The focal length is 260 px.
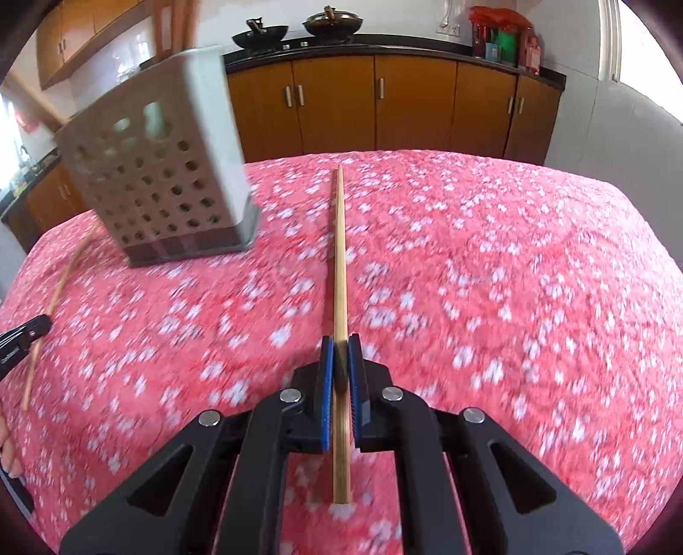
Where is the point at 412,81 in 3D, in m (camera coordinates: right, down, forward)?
(0.339, -0.929, 0.966)

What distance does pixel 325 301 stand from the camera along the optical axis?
0.15 metres

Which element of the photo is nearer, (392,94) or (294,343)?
(294,343)

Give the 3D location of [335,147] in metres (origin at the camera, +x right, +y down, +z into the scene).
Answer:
(-0.028, -0.671, 1.244)

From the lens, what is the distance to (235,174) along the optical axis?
160 mm

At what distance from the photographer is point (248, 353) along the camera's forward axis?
129mm

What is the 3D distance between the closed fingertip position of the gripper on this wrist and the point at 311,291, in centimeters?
4.2

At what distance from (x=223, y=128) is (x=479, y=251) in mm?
191

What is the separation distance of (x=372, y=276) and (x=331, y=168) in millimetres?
148

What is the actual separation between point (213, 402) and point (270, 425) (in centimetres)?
6.9

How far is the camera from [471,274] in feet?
0.51

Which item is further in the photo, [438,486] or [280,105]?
[280,105]

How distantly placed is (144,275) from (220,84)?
15.5 centimetres

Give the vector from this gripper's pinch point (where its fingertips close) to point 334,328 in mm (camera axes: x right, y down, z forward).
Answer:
(-4, -11, 3)

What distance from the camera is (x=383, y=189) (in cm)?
22.4

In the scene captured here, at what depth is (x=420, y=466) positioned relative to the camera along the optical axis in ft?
0.16

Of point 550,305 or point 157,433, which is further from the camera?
point 550,305

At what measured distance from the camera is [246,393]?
11.4 centimetres

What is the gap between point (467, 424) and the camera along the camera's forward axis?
0.198ft

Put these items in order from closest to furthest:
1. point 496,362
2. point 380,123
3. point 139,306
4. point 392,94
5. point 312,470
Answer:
point 312,470 < point 496,362 < point 139,306 < point 392,94 < point 380,123

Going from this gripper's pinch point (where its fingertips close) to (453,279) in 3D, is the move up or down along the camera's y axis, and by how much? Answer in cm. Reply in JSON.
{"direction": "up", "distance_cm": 3.5}

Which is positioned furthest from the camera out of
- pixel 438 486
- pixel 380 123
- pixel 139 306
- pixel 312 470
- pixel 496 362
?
pixel 380 123

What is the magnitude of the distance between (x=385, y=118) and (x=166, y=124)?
1.28 meters

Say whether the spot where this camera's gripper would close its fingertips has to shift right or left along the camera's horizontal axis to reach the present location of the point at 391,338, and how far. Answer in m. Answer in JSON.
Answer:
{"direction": "right", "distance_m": 0.025}

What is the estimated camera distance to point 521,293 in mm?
144

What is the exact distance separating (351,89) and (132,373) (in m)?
1.30

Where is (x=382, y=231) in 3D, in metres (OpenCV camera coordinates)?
(0.030, -0.033, 0.187)
